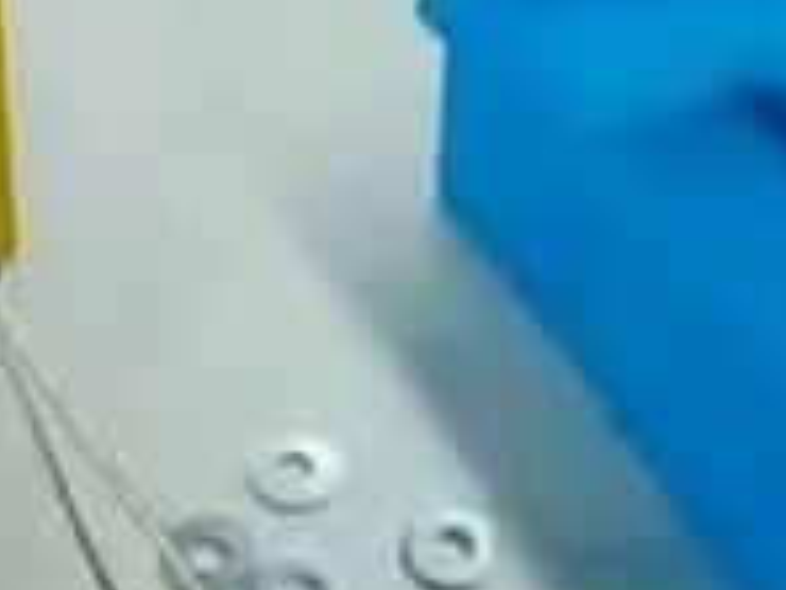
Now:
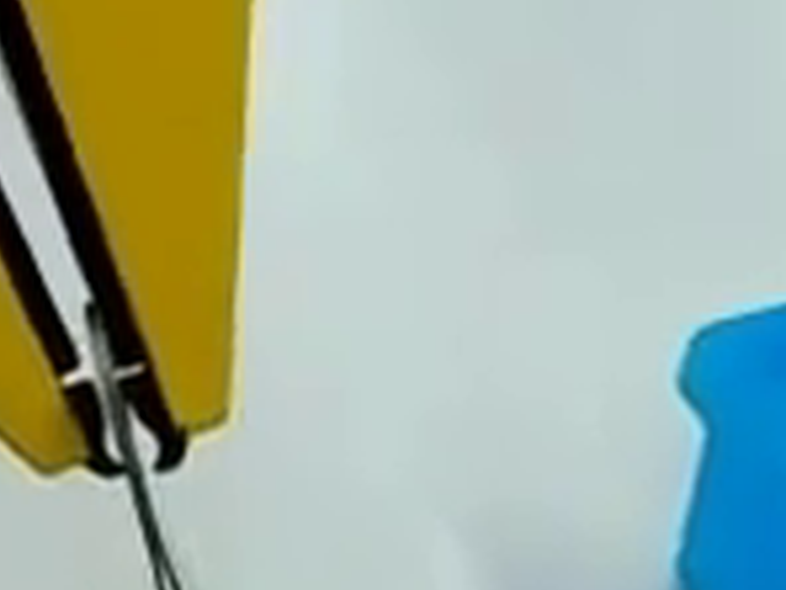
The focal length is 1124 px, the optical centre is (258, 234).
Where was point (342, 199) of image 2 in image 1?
out of view
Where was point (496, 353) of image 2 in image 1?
[272, 38]
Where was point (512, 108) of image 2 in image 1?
out of view
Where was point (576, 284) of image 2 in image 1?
out of view
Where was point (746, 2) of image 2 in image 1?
out of view
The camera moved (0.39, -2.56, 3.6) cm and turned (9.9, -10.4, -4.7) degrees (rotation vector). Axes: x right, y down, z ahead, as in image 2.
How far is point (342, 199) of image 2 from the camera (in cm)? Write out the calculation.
Same point in image 1: out of view, so can't triangulate
Estimated depth ≈ 31.5 cm
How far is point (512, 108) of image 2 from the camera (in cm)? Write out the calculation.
Same point in image 1: out of view, so can't triangulate
Estimated depth ≈ 35.3 cm
